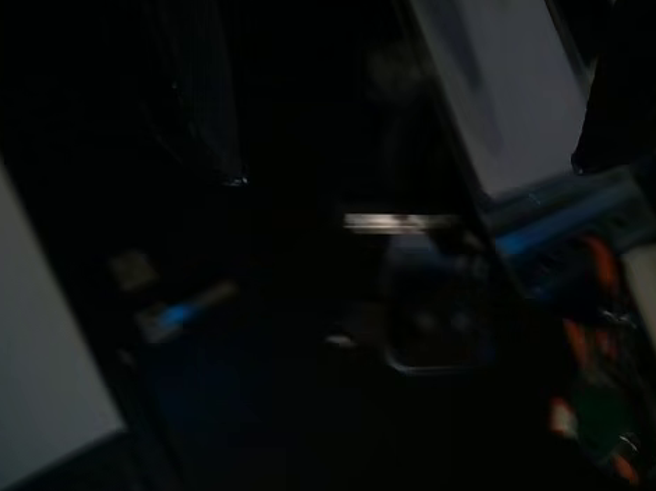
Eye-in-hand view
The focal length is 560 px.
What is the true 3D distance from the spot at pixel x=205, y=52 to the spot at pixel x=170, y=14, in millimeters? 14
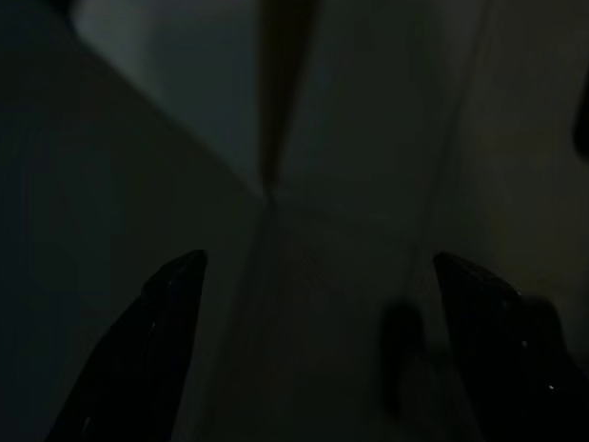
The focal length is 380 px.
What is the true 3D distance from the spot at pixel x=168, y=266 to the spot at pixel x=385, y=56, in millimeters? 902
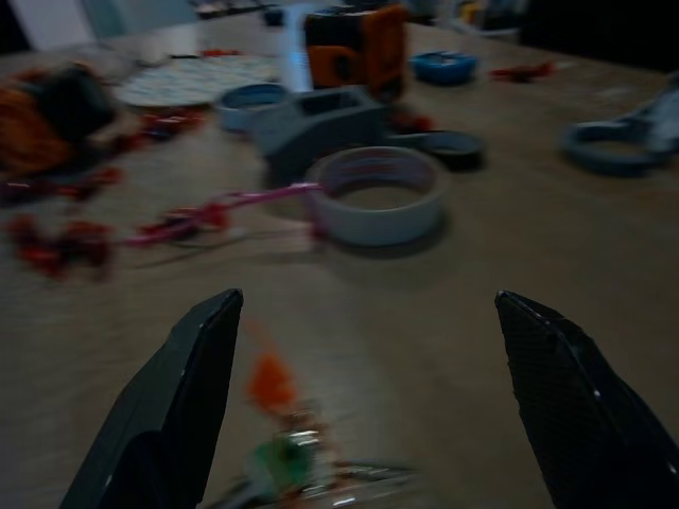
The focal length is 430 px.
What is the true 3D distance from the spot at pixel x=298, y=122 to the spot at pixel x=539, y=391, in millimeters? 240
